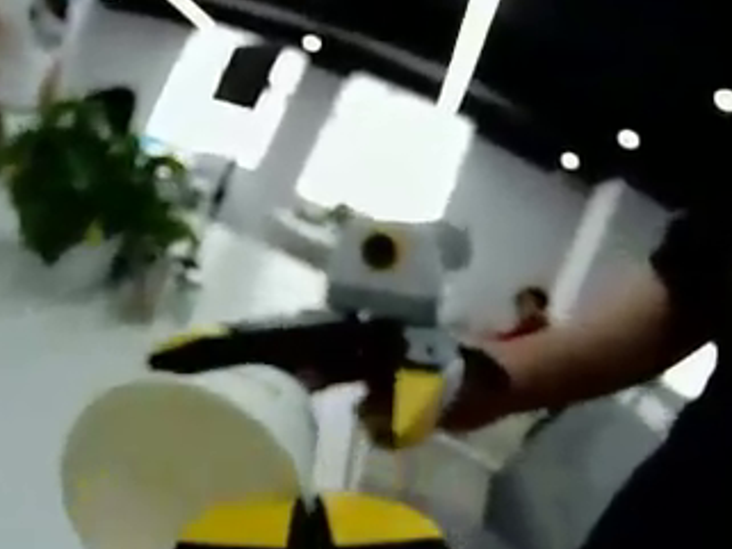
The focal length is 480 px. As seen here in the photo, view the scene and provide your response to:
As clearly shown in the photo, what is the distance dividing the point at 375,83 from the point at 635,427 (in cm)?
440.3

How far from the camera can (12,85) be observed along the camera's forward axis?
3.616 ft

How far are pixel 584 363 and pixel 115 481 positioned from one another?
0.38m

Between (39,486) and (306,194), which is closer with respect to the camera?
(39,486)

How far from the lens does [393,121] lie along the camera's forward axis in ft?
16.59

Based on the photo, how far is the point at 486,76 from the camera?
4.35 metres

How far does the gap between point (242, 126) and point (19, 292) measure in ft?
15.34

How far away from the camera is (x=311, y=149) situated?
503.4 centimetres

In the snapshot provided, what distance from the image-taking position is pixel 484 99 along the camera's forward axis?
4.59 meters

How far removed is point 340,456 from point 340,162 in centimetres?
463.0

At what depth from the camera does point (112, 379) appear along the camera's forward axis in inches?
21.53

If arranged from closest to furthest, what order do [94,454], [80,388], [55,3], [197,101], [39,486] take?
[94,454], [39,486], [80,388], [55,3], [197,101]

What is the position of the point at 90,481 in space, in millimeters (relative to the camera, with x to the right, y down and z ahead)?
(-70, 54, 102)

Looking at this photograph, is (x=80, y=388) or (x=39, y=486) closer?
(x=39, y=486)

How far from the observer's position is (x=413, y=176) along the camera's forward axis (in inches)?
200.43

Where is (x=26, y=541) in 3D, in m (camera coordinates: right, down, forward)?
(-0.252, 0.207, 0.261)

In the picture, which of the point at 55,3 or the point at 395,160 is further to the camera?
the point at 395,160

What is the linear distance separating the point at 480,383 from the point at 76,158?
0.62 meters

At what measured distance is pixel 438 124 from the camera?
5.06 m

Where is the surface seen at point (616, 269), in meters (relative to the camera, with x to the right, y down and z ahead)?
(2.681, -0.061, 4.677)

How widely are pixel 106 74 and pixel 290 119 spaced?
2380 millimetres

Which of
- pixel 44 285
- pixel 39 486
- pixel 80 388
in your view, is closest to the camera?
pixel 39 486

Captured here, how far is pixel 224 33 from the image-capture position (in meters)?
4.91
